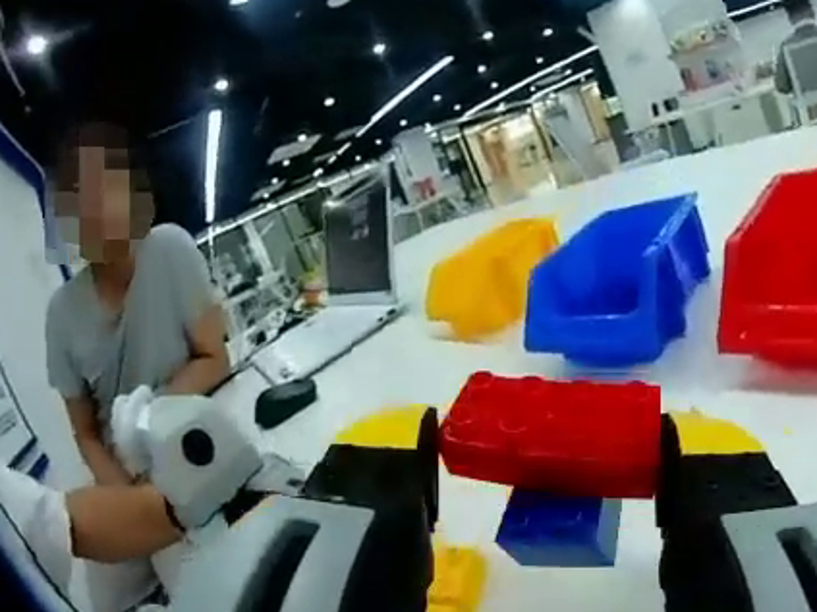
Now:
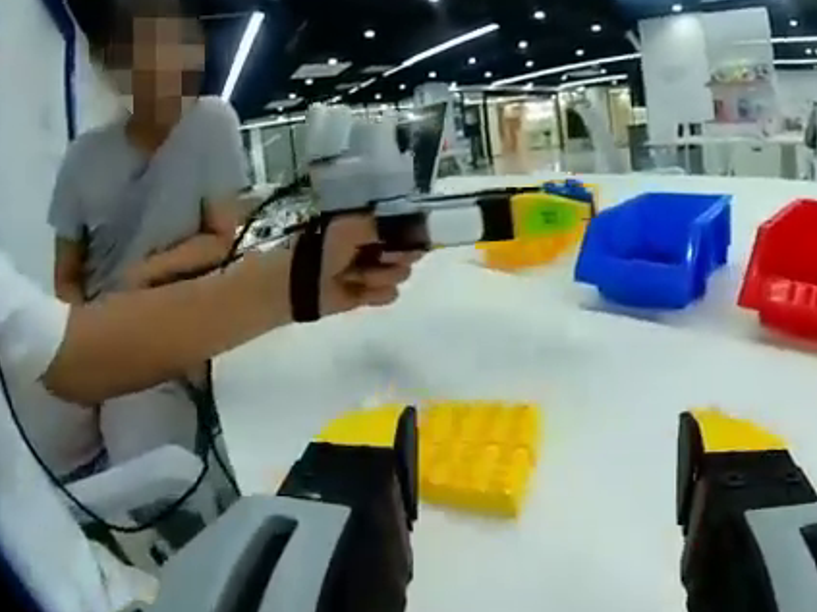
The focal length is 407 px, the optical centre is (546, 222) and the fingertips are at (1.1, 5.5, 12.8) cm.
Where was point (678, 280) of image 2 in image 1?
[643, 328]
